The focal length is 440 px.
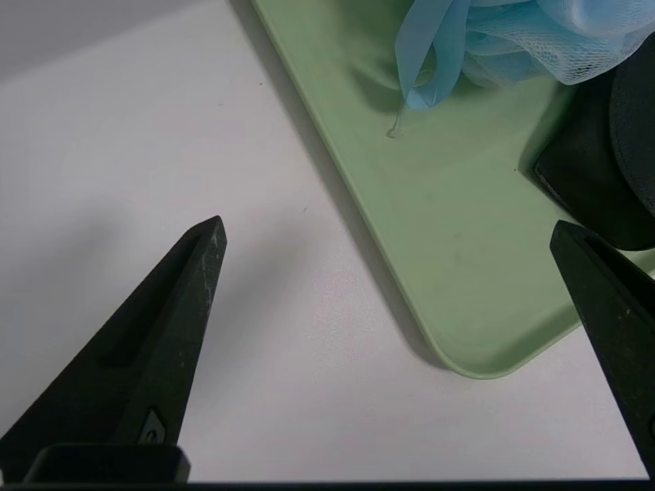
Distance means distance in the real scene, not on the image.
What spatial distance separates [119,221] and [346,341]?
0.116 m

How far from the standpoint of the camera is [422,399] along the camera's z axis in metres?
0.217

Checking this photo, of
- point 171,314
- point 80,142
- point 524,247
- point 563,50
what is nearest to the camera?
point 171,314

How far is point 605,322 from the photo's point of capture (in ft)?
0.302

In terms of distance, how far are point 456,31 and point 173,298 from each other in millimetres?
150

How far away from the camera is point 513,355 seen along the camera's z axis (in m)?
0.221

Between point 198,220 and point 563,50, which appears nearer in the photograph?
point 563,50

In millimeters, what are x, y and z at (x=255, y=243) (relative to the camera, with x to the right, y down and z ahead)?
(-33, -1, 206)

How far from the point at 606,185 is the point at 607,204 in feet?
0.035

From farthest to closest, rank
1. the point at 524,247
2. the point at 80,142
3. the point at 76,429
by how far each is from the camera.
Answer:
the point at 524,247, the point at 80,142, the point at 76,429

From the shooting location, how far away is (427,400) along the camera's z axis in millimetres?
218

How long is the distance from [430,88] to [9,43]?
182 mm

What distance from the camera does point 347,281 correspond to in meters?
0.213

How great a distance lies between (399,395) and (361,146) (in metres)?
0.124

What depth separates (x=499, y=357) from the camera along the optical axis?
0.725 ft

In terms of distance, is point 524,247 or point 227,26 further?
point 524,247

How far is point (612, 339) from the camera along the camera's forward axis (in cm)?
9.0

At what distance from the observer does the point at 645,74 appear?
20.8 centimetres

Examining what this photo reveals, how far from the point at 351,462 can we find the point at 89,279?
0.476 feet

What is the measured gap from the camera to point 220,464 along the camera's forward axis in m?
0.199

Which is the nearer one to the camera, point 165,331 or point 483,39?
point 165,331

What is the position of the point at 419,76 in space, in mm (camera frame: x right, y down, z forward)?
(44, -81, 208)

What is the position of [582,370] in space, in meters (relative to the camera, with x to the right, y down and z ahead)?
(0.142, 0.070, 0.234)
